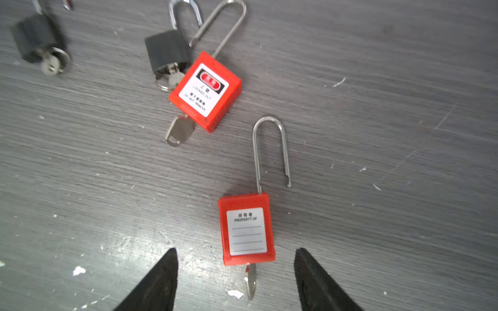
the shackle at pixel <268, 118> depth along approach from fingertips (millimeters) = 86
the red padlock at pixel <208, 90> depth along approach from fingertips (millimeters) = 80
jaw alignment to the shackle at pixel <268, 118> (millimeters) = right: 29, up: 48
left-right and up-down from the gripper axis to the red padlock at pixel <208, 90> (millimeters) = left: 21, up: 70
